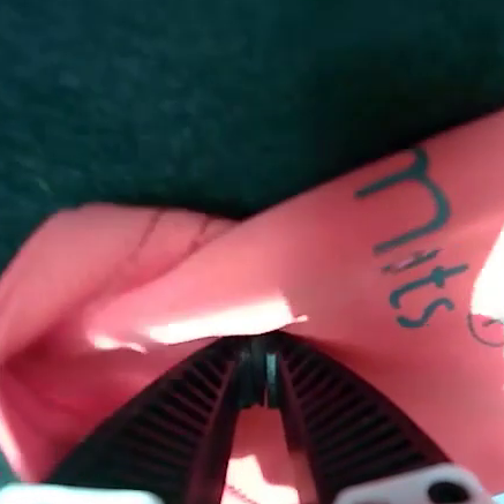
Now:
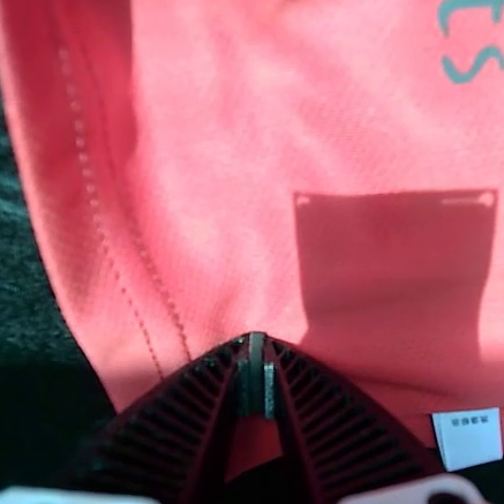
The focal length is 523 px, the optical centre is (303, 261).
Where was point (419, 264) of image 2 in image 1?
hidden
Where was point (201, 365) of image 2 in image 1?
on the gripper
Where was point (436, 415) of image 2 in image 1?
out of view
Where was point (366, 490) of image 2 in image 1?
on the gripper
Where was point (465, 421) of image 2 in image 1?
out of view
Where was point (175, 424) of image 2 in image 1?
on the gripper
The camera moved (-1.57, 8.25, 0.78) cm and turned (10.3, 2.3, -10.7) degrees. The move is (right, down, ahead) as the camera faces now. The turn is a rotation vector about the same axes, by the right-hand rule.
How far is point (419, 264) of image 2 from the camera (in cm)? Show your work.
Same point in image 1: hidden, so can't triangulate
Depth by eye ≈ 12.3 cm
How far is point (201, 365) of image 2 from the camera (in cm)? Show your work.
Same point in image 1: it moves with the camera, so can't triangulate
Depth by eye ≈ 10.9 cm
